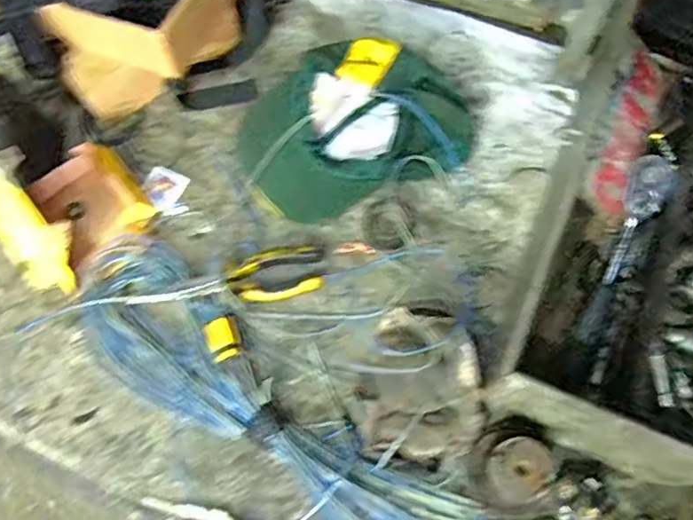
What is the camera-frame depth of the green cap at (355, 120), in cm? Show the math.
Edge pixels: (240, 165), (450, 82)
Physical span across the view ≈ 25.8 cm
Apparent span = √((450 - 240)² + (165 - 82)²) = 226 px
Focal length ≈ 600 px
Distance = focal length × physical span / apparent span = 600 × 25.8 / 226 = 68.5 cm
